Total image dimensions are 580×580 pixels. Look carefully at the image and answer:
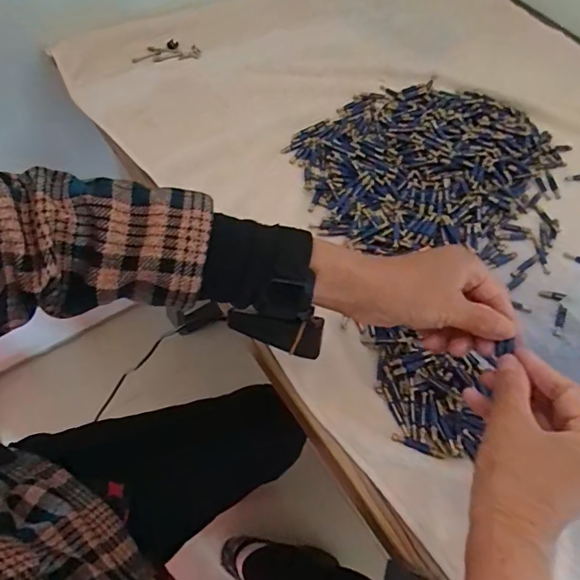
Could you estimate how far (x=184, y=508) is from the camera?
0.602m

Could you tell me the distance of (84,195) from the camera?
273mm

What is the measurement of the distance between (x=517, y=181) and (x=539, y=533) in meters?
0.385

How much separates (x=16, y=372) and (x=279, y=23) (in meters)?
0.957

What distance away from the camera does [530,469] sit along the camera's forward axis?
283mm

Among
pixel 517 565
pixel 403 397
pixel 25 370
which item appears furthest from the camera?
pixel 25 370

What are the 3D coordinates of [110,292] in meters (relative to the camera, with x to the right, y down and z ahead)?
(-0.116, 0.001, 0.296)

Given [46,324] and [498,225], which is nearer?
[498,225]

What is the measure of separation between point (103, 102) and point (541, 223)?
1.647 feet

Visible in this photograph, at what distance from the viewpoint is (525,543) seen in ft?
0.867

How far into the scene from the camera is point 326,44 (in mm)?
614

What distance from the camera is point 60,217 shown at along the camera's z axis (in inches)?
10.50

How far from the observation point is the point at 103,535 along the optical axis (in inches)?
15.70

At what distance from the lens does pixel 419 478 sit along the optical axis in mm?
371

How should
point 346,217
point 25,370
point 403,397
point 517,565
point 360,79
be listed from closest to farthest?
point 517,565, point 403,397, point 346,217, point 360,79, point 25,370

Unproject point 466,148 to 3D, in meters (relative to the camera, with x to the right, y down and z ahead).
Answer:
(0.193, -0.157, 0.528)

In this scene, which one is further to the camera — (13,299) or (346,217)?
(346,217)

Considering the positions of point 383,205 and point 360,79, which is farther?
point 360,79

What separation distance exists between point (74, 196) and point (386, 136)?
14.61 inches

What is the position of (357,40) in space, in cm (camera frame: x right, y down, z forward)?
(9.2, -34.2, 63.0)

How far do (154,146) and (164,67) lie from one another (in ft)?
0.458

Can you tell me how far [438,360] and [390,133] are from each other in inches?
10.37

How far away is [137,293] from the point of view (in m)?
0.312
